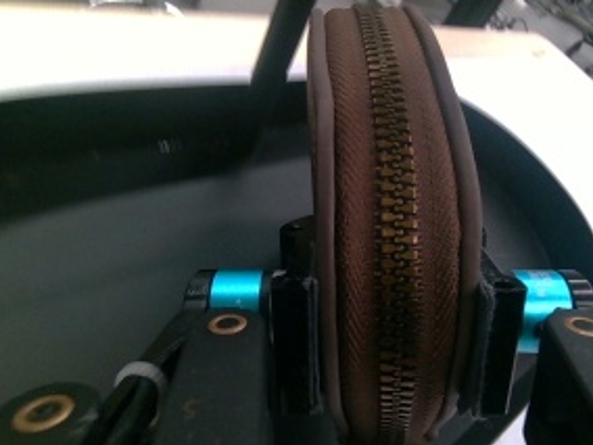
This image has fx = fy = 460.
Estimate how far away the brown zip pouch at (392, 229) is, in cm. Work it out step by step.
Physical span ≈ 3.0 cm
Opposite edges: (318, 233), (481, 226)
Apparent span = √((481 - 318)² + (233 - 226)²) = 163 px
Depth = focal length × physical span / apparent span = 460 × 3.0 / 163 = 8.5 cm
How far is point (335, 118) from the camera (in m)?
0.082
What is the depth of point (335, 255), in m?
0.081
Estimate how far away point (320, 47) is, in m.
0.090
